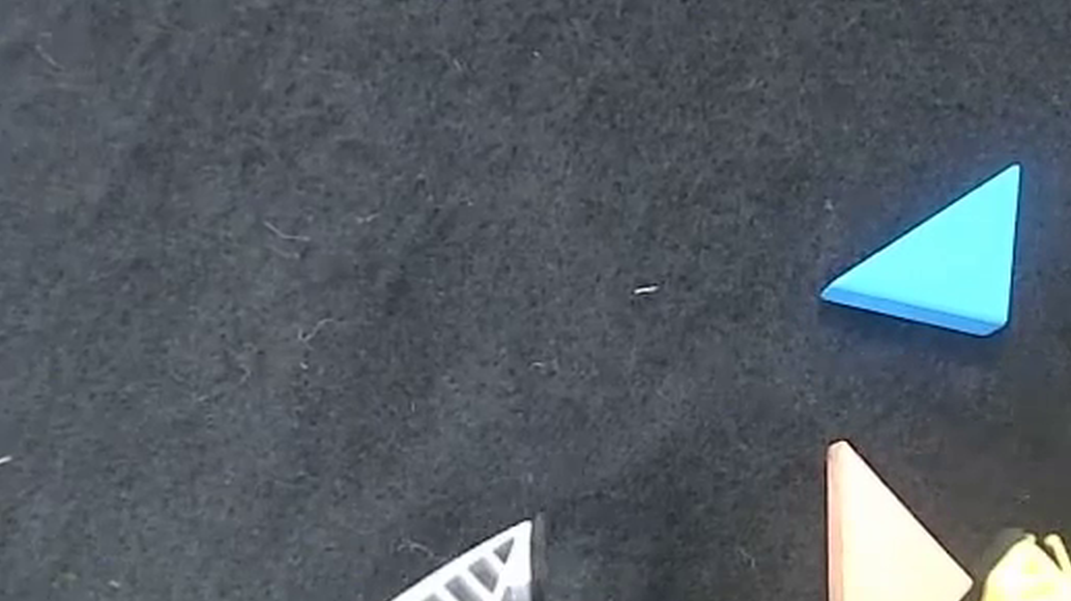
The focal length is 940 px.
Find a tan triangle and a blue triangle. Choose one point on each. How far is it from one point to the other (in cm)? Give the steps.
Tan triangle: pixel (881, 577), depth: about 16.4 cm
Blue triangle: pixel (947, 260), depth: about 17.6 cm
Gap in the image plane: about 5.9 cm
Depth gap = 17.6 - 16.4 = 1.2 cm
Straight-line distance = sqrt(gap in the image plane^2 + depth gap^2) = sqrt(5.9^2 + 1.2^2) = 6.0 cm
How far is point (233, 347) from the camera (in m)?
0.164
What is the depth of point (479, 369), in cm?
16.9
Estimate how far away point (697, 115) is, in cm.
18.3
